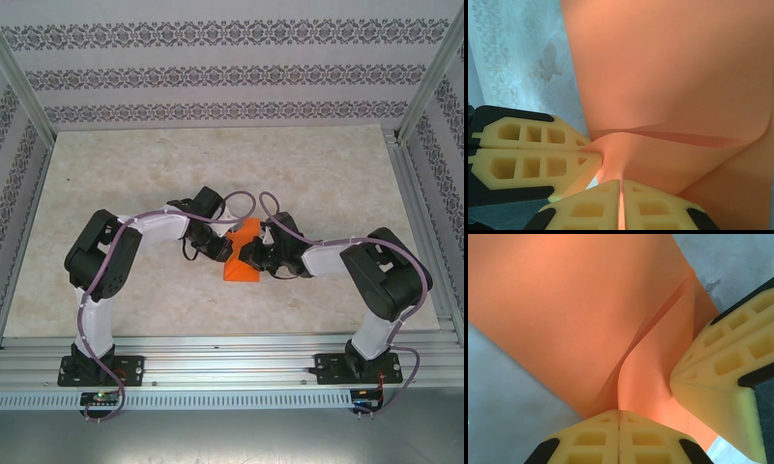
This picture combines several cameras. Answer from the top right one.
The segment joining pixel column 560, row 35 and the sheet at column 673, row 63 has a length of nine centimetres.
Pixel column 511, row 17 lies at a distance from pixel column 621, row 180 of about twenty-one centimetres.
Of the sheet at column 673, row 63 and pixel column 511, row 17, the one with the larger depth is pixel column 511, row 17.
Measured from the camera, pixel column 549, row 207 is six centimetres away.
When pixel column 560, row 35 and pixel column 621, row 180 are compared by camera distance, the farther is pixel column 560, row 35.
